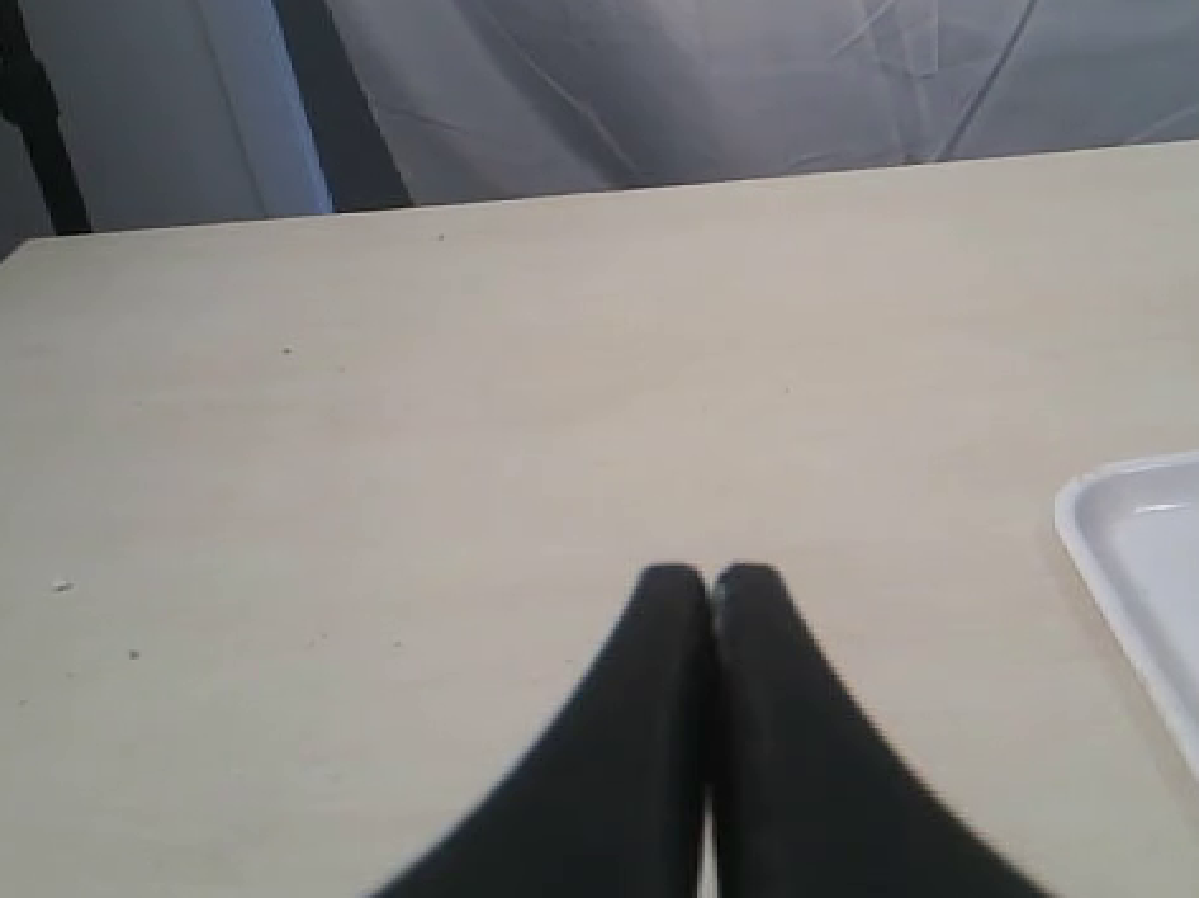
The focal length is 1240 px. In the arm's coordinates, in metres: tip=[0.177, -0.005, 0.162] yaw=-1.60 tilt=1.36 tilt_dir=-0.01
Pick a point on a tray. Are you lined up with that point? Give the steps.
Tray: at (1162, 605)
Going straight down, the gripper lands: below the picture
Gap right in the picture ≈ 0.118 m
Gap up in the picture ≈ 0.184 m
Picture right, in the arm's axes = (cos(yaw), sin(yaw)) = (cos(-1.60), sin(-1.60)) = (-0.029, -1.000)
Picture up, in the arm's axes = (-sin(yaw), cos(yaw)) = (1.000, -0.029)
Move = gap right × picture right + gap up × picture up = 0.118 × (-0.029, -1.000) + 0.184 × (1.000, -0.029) = (0.181, -0.123) m
Target = tip + move = (0.177, -0.005) + (0.181, -0.123) = (0.358, -0.128) m
Distance to move = √(0.181² + (-0.123)²) = 0.219 m
Lined up (within 0.02 m)? 0.219 ≥ 0.02, so no
